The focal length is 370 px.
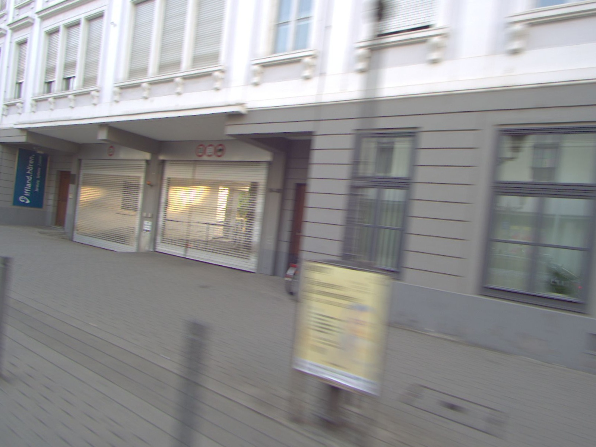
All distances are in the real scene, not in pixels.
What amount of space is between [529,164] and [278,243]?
6232 millimetres

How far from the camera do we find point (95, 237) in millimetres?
16930

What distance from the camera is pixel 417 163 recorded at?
614 cm

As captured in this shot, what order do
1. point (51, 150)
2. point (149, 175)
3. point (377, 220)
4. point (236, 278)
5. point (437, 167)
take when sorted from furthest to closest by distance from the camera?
point (51, 150) → point (149, 175) → point (236, 278) → point (377, 220) → point (437, 167)

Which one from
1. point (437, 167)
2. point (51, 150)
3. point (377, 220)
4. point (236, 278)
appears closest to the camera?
point (437, 167)

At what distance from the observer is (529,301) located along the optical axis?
5098mm

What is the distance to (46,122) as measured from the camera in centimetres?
1372

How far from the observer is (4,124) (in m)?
15.8

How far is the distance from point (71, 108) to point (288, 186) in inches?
320

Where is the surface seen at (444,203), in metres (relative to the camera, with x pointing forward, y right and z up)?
(5.83, 2.38, 0.30)

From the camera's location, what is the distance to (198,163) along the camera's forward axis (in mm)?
11995

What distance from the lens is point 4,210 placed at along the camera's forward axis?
15862mm

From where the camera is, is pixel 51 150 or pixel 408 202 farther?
pixel 51 150

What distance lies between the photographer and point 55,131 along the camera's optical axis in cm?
1360

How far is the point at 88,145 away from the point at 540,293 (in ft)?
54.6

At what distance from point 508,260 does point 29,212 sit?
19002mm

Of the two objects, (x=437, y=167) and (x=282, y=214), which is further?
(x=282, y=214)

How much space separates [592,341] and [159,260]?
400 inches

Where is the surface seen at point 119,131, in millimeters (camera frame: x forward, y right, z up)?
(11819, -5522, 2752)

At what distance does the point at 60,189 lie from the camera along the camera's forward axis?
17462 mm

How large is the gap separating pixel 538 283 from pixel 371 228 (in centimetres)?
271

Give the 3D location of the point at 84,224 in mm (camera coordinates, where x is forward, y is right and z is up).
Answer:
(15668, -8776, -61)

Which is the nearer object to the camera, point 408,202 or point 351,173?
point 408,202
